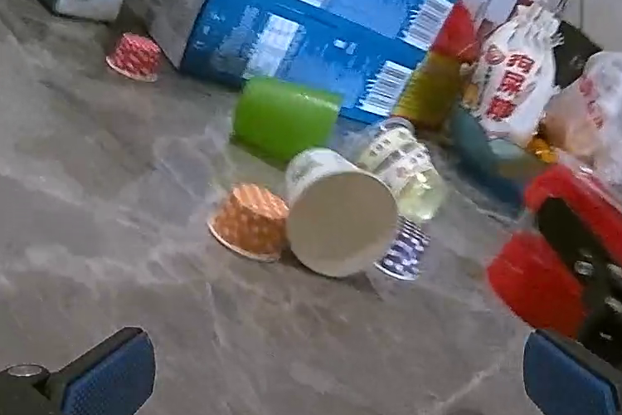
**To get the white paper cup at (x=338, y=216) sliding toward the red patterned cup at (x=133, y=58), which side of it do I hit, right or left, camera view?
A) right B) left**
A)

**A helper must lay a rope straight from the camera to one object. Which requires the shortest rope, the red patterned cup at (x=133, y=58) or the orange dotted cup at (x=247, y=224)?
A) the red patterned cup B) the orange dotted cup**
B)

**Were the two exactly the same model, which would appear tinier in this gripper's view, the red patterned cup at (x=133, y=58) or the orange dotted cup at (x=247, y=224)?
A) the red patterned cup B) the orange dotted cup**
A)

